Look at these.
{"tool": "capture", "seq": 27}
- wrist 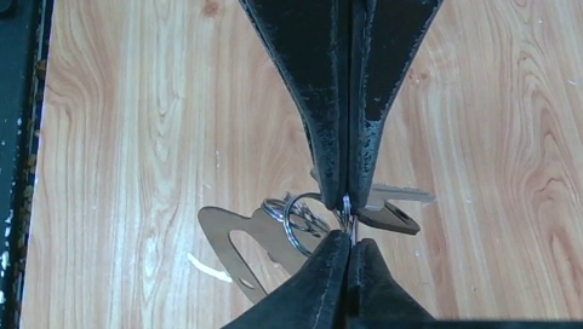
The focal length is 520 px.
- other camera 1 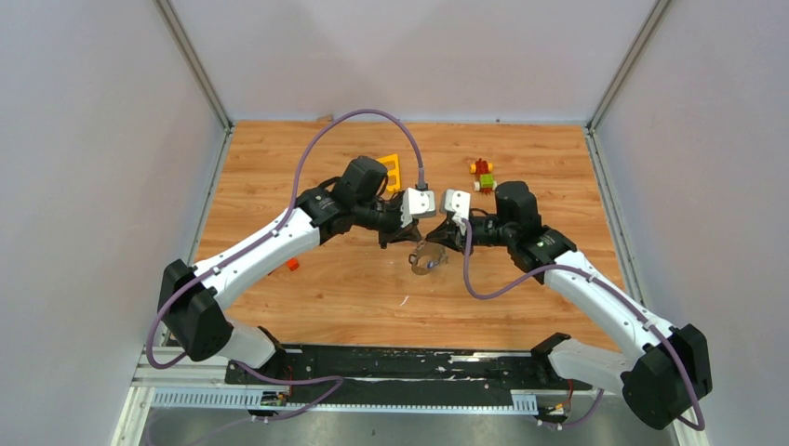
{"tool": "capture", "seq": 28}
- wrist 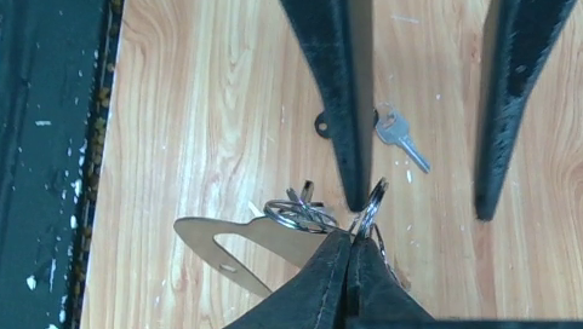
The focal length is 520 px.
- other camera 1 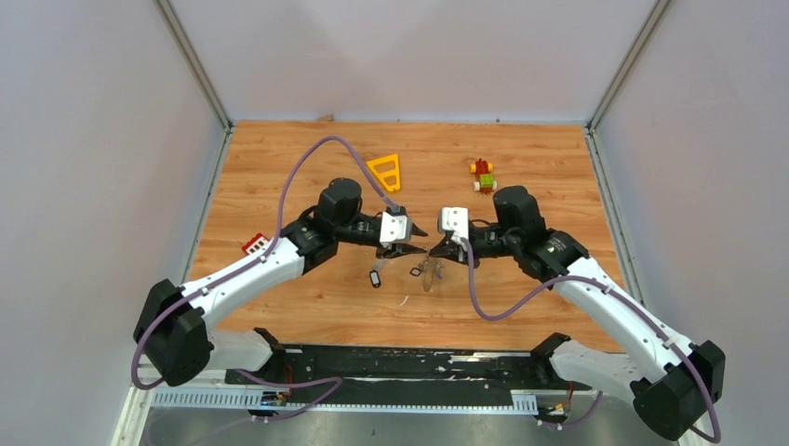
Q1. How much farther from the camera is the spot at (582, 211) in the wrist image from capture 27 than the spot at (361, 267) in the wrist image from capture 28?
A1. 25.2 cm

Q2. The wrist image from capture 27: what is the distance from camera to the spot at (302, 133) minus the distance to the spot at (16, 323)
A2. 5.1 cm

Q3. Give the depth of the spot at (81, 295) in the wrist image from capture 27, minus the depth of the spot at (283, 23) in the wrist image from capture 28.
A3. -6.6 cm

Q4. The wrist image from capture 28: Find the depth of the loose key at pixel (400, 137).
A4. 38.3 cm

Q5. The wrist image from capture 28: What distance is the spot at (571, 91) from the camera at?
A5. 40.5 cm

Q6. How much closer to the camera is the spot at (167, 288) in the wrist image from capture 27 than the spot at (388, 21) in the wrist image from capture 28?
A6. 7.1 cm

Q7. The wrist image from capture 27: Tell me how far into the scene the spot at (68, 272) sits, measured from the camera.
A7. 34.8 cm

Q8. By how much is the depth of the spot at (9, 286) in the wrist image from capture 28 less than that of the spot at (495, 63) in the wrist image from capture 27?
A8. 7.4 cm

